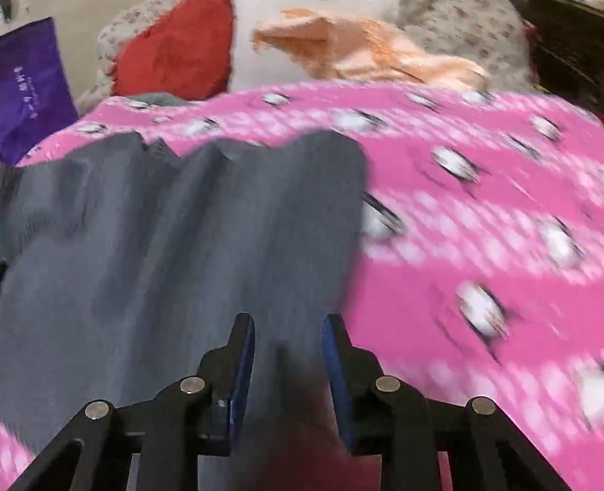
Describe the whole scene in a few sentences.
A dark grey cloth lies over a bright pink patterned cover, with two black gripper fingers in the foreground. At the back are a purple item with pale lettering, a red cushion-like object, a white one beside it, and a peach cloth. Floral fabric is visible behind them.
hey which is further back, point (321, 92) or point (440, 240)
Point (321, 92).
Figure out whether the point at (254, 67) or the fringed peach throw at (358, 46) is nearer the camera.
The fringed peach throw.
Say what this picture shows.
The picture shows a black two-fingered gripper in front of a dark grey cloth on a pink patterned cover, with cushions and other fabrics behind.
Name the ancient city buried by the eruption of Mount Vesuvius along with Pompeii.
Herculaneum
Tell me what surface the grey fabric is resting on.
It is resting on a surface covered with bright pink patterned fabric.
